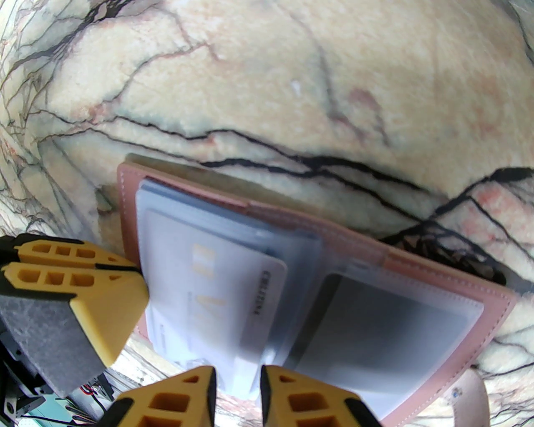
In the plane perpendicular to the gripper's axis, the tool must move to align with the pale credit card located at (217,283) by 1.1 cm left and 2.1 cm up.
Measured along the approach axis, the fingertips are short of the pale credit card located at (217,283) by 1.5 cm.
